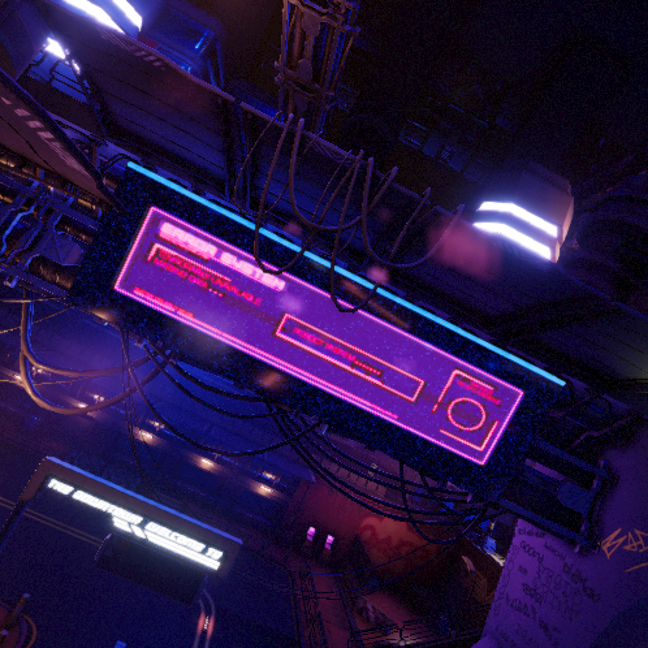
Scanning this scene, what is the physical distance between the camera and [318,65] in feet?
60.1

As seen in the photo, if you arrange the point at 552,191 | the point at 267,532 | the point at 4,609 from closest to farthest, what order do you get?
1. the point at 4,609
2. the point at 267,532
3. the point at 552,191

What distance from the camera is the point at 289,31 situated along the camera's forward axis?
1735 centimetres

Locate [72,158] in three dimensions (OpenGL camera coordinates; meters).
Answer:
(-2.62, 1.74, -4.31)

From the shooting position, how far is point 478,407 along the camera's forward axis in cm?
1262

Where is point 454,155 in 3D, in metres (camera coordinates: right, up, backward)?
(22.03, 28.46, -66.89)

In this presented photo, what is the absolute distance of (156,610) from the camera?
66.0 feet

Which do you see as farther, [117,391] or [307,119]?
[117,391]

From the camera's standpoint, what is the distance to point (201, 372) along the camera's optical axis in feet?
107

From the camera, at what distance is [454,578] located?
33962 mm

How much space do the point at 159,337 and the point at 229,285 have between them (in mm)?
2530

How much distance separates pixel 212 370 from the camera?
40.8ft

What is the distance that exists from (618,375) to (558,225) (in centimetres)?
3462

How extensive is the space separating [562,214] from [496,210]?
6918 mm

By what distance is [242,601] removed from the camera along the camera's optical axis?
23.9 meters

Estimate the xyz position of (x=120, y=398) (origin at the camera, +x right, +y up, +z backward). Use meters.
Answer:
(-6.06, -2.17, -12.97)

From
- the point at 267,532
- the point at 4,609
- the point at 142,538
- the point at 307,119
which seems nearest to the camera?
the point at 142,538

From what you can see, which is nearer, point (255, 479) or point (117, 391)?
point (117, 391)

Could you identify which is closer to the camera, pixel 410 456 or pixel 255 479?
pixel 410 456

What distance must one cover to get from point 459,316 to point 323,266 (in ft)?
14.4

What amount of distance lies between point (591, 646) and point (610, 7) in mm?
70708

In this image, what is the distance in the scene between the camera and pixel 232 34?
195 ft

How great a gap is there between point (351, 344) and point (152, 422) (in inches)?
1047
